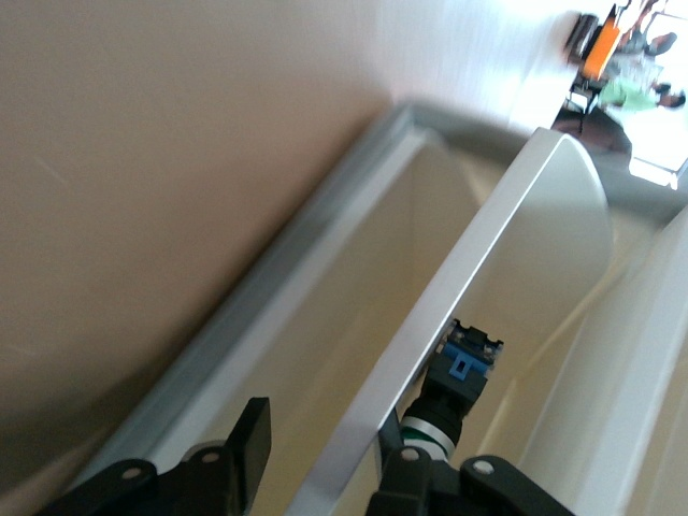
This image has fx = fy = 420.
[request] Estimate, in the real 3D scene, the distance from the spot at pixel x=620, y=366 to the small push button seen at x=464, y=367.
[reply] Around 63mm
[request] Depth check: is the small push button seen at x=464, y=367 in front of the spot at pixel x=168, y=142 from the camera's point of view? Return a boolean.
[reply] False
[request] Measured from the camera, is the shallow white plastic drawer seen at x=484, y=247 farther than the spot at pixel x=583, y=38? Return a boolean.
[reply] False
[request] So is the spot at pixel x=275, y=212 further from the camera than 70mm, would you say? Return a boolean.
[reply] True
[request] quick q: the spot at pixel x=431, y=146 farther from cam than the spot at pixel x=620, y=366? Return a boolean.
[reply] True
[request] depth of the spot at pixel x=306, y=429
[reply] Around 231mm
[request] So how far away from us is the spot at pixel x=311, y=92 in this picture?
[reply] Around 158mm
[request] Not the pixel distance, the real one: how far is the shallow white plastic drawer seen at x=484, y=247 from the spot at pixel x=275, y=212?
[reply] Around 85mm
